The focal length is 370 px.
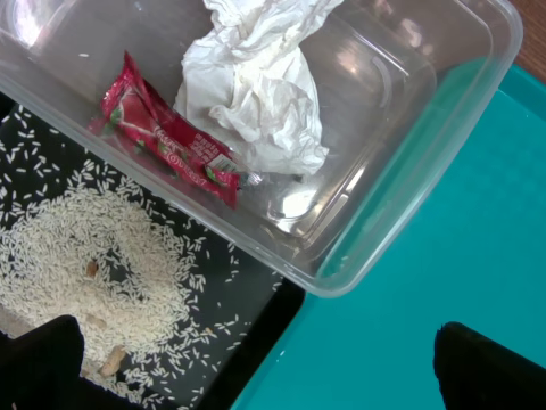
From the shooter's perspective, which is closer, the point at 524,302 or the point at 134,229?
the point at 134,229

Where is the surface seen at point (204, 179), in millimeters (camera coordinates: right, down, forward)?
(-40, -15, 216)

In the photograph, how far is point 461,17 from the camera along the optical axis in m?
0.206

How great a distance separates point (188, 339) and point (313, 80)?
0.736ft

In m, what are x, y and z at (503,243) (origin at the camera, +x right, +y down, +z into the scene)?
(0.194, 0.032, 0.316)

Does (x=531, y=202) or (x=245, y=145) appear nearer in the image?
(x=245, y=145)

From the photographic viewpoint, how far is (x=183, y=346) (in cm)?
29.9

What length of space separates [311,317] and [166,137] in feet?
0.603

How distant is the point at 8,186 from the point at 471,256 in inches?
14.79

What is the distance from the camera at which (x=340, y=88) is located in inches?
11.37

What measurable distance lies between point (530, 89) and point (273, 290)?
0.844ft

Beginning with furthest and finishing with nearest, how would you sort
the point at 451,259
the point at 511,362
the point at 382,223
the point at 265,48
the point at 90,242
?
1. the point at 451,259
2. the point at 90,242
3. the point at 265,48
4. the point at 382,223
5. the point at 511,362

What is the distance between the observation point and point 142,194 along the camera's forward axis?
0.934ft

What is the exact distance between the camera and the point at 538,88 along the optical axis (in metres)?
0.290

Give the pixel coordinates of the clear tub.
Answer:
(408,148)

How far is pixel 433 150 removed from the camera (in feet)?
0.681

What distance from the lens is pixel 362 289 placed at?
30.8 cm

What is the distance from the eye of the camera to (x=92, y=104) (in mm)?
268
